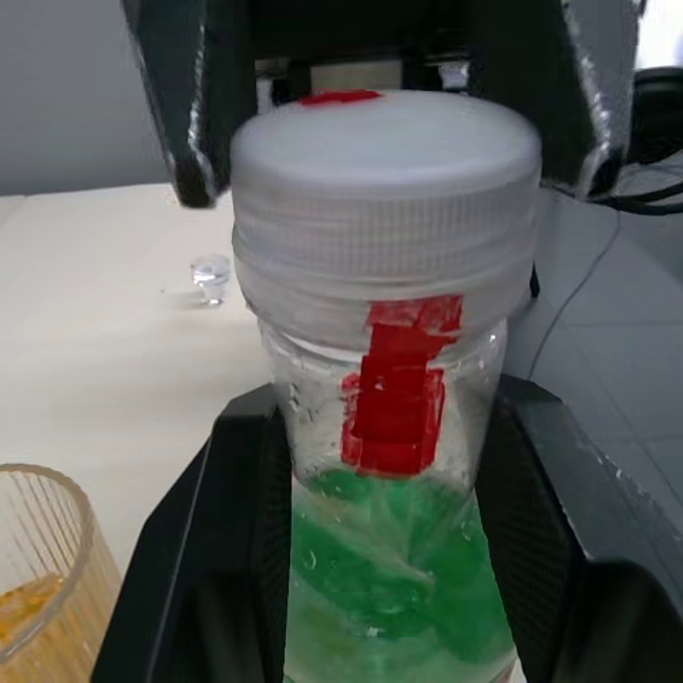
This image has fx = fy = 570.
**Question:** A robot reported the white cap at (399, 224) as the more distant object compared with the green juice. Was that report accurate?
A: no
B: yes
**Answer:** A: no

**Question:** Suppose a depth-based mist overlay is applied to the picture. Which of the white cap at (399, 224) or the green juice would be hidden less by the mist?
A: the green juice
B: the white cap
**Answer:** B: the white cap

